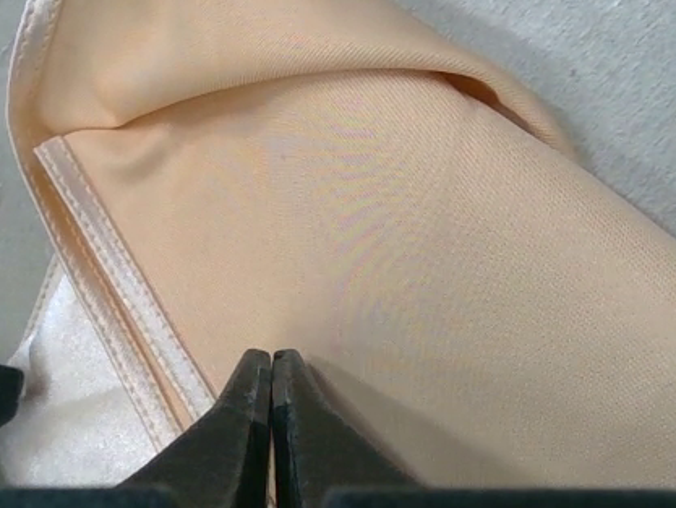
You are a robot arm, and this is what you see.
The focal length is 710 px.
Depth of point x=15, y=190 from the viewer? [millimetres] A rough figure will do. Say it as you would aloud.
Two hundred fourteen millimetres
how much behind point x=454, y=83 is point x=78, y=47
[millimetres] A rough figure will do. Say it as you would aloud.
Thirty-one millimetres
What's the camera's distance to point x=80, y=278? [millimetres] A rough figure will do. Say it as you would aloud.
One hundred seventy millimetres
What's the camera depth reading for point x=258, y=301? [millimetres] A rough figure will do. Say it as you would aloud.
One hundred fifty-four millimetres
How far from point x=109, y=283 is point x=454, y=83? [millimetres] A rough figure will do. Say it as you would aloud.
Ninety-three millimetres
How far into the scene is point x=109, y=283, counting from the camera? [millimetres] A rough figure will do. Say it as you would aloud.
One hundred sixty-nine millimetres
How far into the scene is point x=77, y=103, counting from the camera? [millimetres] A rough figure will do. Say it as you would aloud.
One hundred seventy-two millimetres
